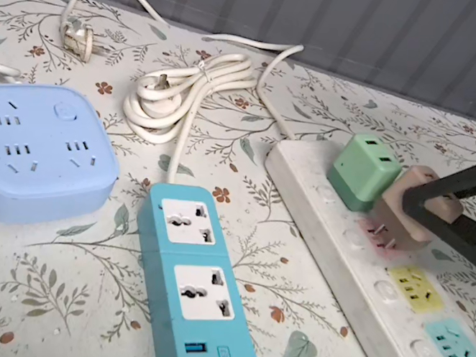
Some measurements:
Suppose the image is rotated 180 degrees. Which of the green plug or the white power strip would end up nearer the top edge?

The white power strip

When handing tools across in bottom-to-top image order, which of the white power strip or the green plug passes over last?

The green plug

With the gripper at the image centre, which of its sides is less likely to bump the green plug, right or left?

Left

